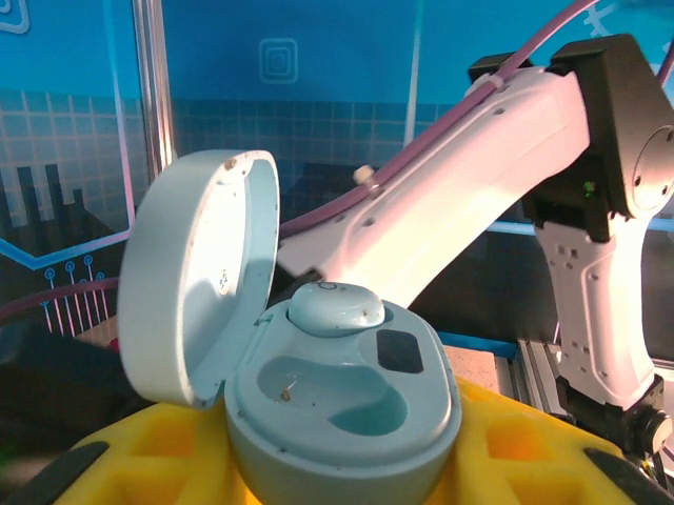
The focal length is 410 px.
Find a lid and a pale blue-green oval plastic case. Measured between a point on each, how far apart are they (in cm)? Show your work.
Lid: pixel (197, 321), depth ≈ 7.6 cm
Pale blue-green oval plastic case: pixel (335, 383), depth ≈ 7.3 cm
Gap across the image ≈ 2.8 cm
Depth gap = 7.6 - 7.3 = 0.3 cm
Total distance = √(gap across the image² + depth gap²) = √(2.8² + 0.3²) = 2.8 cm
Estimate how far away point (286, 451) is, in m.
0.056
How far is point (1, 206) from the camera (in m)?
0.579
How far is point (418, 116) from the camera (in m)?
0.697
